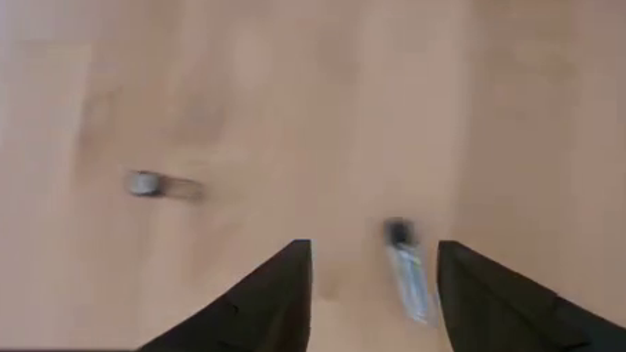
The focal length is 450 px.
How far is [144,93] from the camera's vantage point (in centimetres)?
22.9

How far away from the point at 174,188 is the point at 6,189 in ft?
0.309

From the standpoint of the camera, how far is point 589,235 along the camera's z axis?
0.579 feet

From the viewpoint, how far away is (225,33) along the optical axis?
22.3 cm

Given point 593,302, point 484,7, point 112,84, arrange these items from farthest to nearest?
point 112,84 > point 484,7 > point 593,302

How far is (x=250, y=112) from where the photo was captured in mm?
216

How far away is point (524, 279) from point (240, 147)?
0.156 meters

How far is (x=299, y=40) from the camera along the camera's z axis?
8.44 inches

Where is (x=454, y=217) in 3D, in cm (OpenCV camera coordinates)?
(6.1, 1.8, 18.9)

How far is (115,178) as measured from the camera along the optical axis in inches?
8.93

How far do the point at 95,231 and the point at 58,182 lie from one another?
0.033 meters

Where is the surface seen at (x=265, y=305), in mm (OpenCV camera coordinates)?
(-7, 20, 71)

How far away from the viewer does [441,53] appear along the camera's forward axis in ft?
0.652

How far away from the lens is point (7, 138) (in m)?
0.243

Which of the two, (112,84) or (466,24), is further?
(112,84)

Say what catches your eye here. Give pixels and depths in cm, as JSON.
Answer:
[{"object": "small battery", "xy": [407, 272], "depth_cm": 18.3}]
